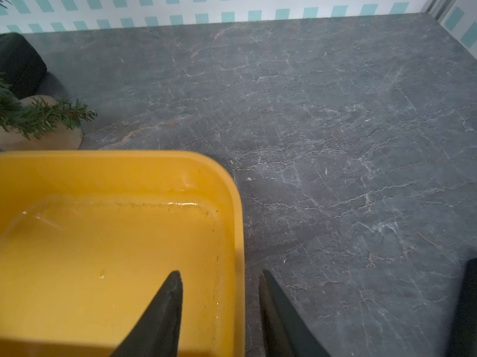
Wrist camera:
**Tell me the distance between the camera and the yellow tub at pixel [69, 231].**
approximately 20.1 cm

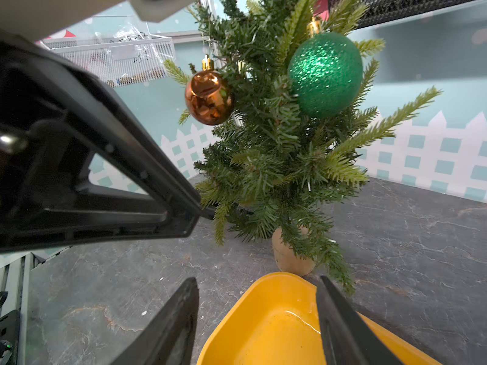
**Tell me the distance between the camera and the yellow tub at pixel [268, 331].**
approximately 28.8 cm

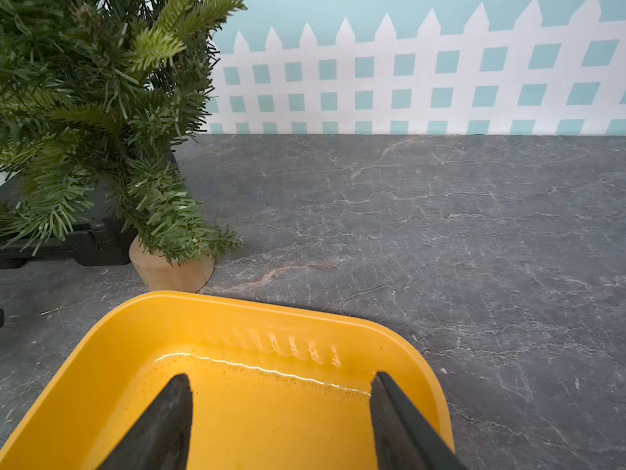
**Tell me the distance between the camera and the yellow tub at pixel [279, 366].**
approximately 25.9 cm

